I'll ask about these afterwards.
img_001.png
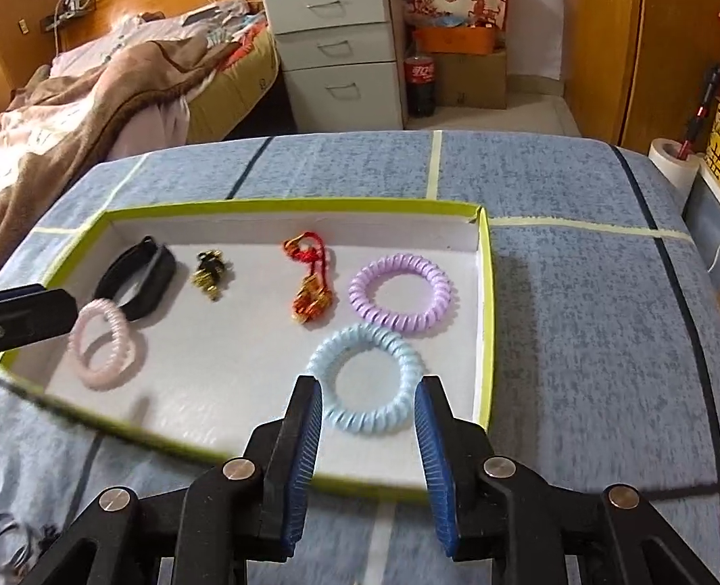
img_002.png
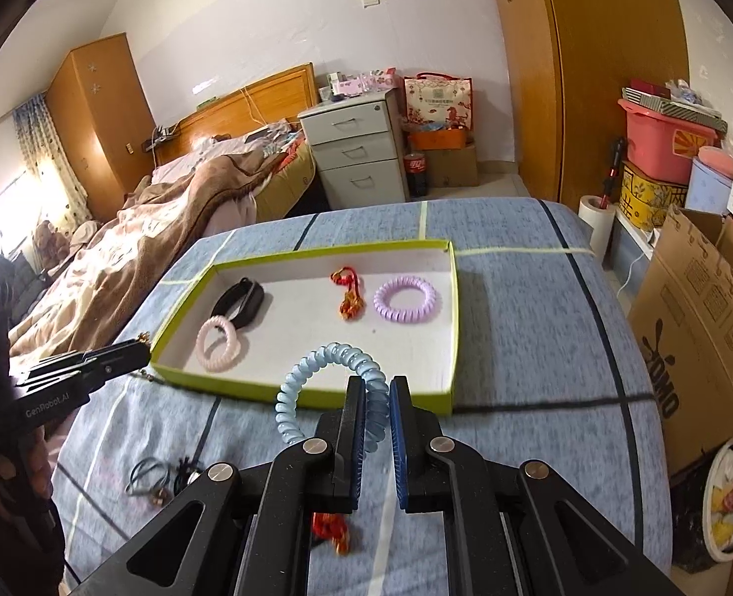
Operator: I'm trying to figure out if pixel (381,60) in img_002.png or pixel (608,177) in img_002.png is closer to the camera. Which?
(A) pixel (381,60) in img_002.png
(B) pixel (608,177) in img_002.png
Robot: (B)
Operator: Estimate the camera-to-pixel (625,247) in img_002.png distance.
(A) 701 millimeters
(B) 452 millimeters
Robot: (A)
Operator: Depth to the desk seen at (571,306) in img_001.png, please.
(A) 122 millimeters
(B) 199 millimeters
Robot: (B)
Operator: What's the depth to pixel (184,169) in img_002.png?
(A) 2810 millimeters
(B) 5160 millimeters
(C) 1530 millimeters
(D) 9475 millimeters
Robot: (C)
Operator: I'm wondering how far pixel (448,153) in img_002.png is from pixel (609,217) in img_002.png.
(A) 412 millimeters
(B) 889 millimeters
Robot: (B)
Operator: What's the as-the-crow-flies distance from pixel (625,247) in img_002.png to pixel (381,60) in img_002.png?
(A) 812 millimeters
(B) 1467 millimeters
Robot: (B)
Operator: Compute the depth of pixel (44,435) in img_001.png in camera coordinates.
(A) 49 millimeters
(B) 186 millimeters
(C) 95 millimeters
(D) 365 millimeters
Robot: (B)
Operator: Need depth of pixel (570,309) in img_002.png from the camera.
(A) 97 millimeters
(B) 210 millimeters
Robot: (B)
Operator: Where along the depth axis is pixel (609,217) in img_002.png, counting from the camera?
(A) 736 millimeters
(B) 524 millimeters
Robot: (A)
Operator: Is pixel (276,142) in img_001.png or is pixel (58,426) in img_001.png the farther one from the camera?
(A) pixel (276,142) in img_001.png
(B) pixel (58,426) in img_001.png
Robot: (A)
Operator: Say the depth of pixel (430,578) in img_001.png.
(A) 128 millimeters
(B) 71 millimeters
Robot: (A)
